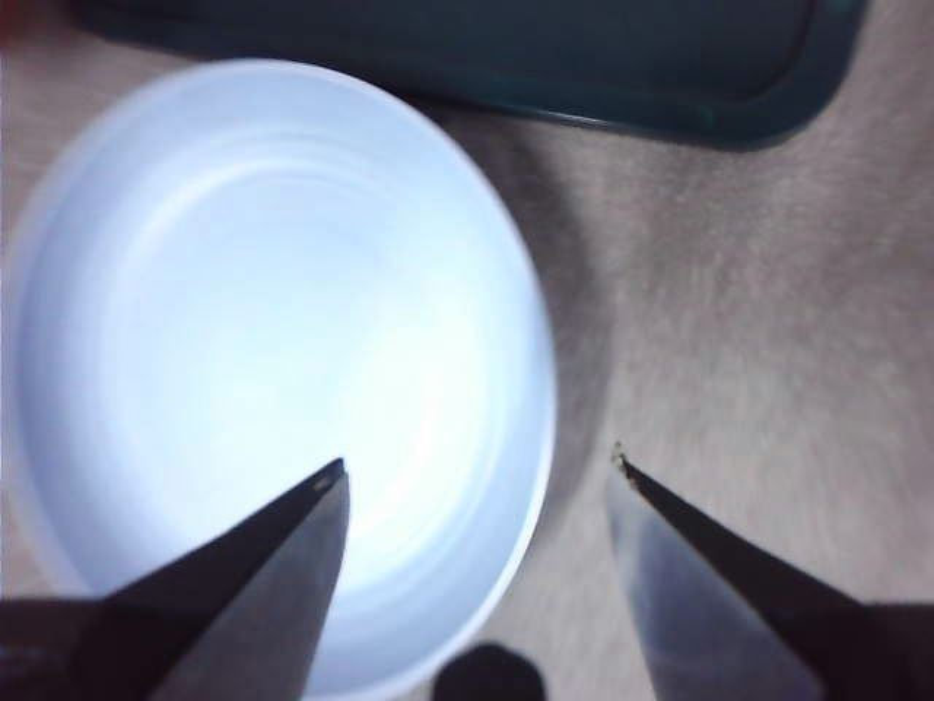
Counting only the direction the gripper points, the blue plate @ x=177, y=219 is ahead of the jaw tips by 4.9 inches.
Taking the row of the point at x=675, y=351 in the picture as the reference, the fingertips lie below it.
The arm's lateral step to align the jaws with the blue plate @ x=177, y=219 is 4.1 inches to the left.
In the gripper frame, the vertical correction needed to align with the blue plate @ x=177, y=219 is 1.2 inches up.
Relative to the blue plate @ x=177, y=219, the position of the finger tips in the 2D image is lower.
